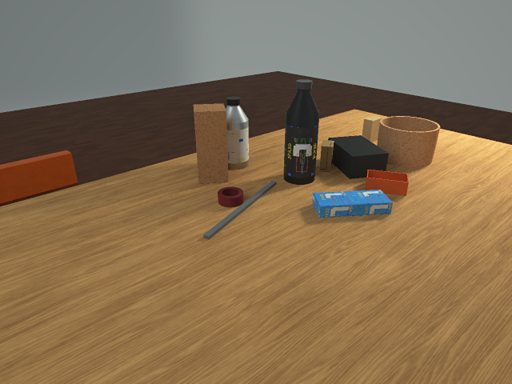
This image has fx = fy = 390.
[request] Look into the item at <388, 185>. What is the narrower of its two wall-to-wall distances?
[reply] around 1.6 inches
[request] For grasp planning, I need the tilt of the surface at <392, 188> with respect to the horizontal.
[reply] around 90 deg
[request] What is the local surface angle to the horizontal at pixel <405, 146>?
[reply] around 89 deg
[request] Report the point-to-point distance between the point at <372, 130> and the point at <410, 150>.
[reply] around 7.0 inches
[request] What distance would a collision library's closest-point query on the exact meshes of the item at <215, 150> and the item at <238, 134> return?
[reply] around 0.5 inches
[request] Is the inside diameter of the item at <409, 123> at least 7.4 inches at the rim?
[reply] no
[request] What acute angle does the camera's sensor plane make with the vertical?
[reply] around 26 deg
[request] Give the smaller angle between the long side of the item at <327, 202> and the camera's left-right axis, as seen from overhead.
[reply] around 6 deg
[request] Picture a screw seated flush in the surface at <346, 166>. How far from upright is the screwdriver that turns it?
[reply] around 90 deg
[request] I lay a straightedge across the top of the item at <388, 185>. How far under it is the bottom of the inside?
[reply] around 1.1 inches
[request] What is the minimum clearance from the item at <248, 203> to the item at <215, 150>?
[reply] around 3.2 inches
